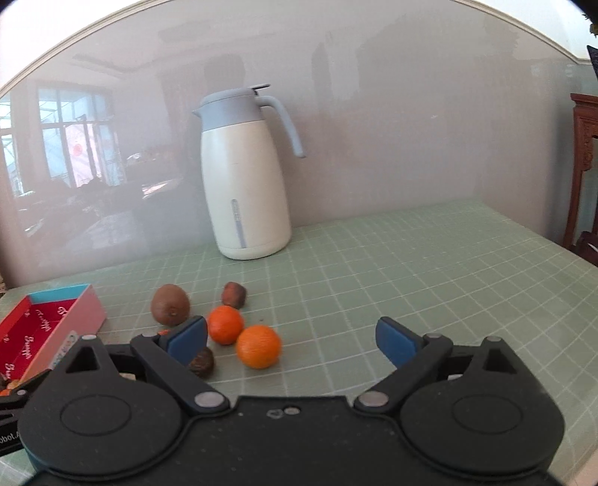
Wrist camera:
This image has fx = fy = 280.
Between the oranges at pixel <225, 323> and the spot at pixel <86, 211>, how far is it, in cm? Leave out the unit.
46.4
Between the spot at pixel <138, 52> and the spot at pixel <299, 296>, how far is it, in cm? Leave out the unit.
53.4
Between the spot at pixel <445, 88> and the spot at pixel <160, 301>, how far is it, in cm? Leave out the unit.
65.9
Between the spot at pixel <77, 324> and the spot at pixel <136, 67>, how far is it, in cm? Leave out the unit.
46.0
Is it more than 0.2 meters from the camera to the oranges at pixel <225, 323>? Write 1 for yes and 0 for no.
1
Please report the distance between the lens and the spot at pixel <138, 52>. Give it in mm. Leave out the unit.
366
